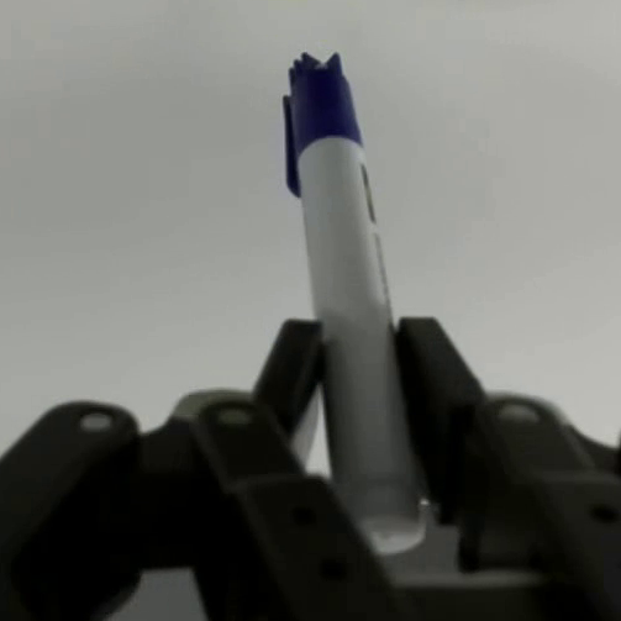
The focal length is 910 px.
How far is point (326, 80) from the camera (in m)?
0.21
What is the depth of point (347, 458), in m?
0.14
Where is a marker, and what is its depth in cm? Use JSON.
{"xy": [372, 468], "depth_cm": 14.1}
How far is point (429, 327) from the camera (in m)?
0.16
